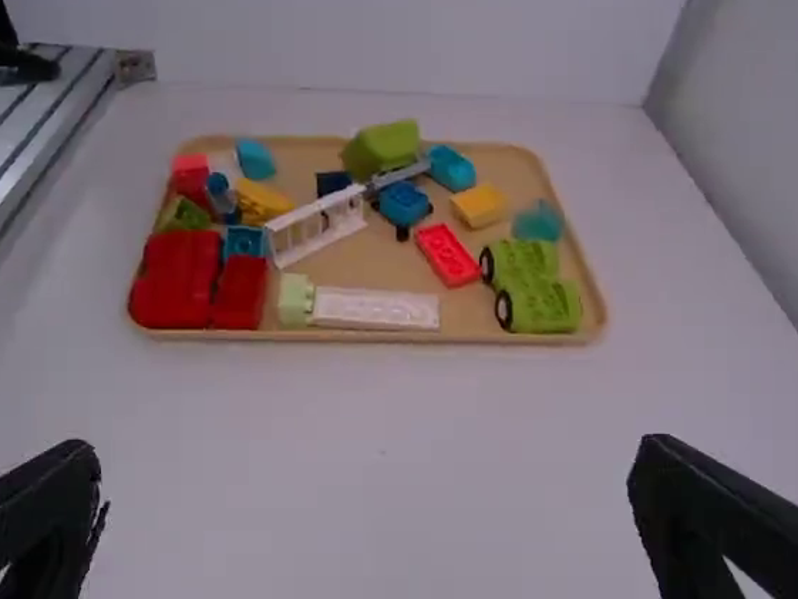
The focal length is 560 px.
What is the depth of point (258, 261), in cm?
44.2
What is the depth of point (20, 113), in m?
0.56
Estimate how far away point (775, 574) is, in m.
0.06
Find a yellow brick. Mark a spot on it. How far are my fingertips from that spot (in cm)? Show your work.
Where the fingertips would meet: at (368, 468), depth ≈ 9.5 cm
Yellow brick: at (480, 205), depth ≈ 51.5 cm
Ahead = object depth − fingertip depth = 51.5 − 9.5 = 42.0 cm
Right of the fingertips ≈ 10.6 cm
Down from the fingertips ≈ -8.9 cm
Distance = √(ahead² + right² + down²) = √(42.0² + 10.6² + (-8.9)²) = 44.2 cm
